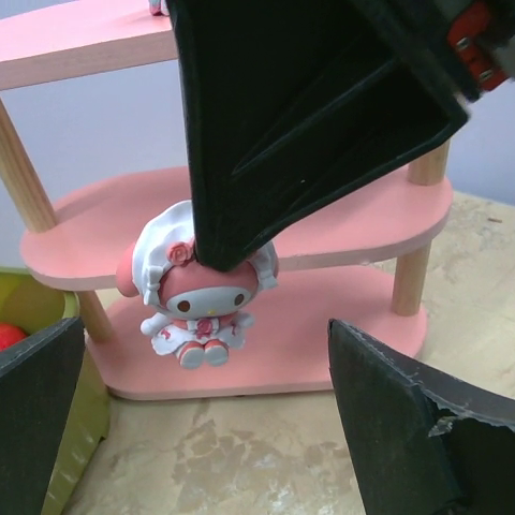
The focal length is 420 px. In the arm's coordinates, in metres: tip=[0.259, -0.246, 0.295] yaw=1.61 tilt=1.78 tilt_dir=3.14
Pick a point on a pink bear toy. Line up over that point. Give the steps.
Pink bear toy: pixel (197, 300)
Going straight down, the gripper lands at: (204, 330)
Gap right in the image ≈ 0.000 m
Gap up in the image ≈ 0.000 m
Image right, in the arm's axes = (cos(yaw), sin(yaw)) = (cos(1.61), sin(1.61)) = (-0.039, 0.999)
Image up, in the arm's axes = (-sin(yaw), cos(yaw)) = (-0.999, -0.039)
Move = gap right × image right + gap up × image up = 0.000 × (-0.039, 0.999) + 0.000 × (-0.999, -0.039) = (0.000, 0.000) m
Target = tip + move = (0.259, -0.246) + (0.000, 0.000) = (0.259, -0.246) m
Length of the move = √(0.000² + 0.000²) = 0.000 m
Lined up before the move (within 0.02 m)? 0.000 < 0.02, so yes
